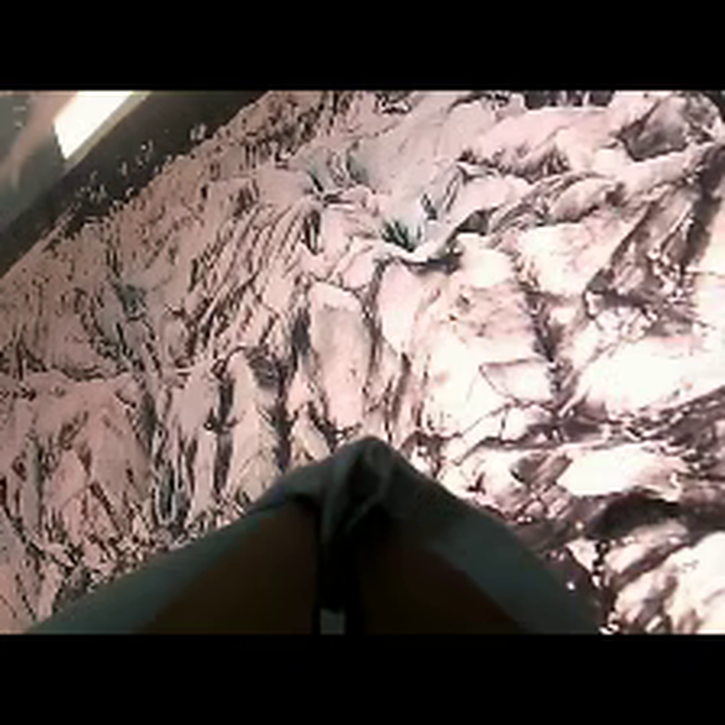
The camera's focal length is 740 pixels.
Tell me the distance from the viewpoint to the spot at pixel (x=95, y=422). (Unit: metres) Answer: 0.363 m
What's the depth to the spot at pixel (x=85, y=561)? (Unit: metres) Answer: 0.353 m
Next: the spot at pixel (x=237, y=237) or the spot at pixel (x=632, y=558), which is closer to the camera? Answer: the spot at pixel (x=632, y=558)
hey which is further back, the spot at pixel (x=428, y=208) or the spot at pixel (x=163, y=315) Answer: the spot at pixel (x=163, y=315)
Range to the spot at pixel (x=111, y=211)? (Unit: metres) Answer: 0.374 m
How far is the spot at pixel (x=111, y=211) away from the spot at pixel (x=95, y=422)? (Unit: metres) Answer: 0.106 m
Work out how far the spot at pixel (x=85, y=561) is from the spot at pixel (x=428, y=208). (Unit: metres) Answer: 0.225 m
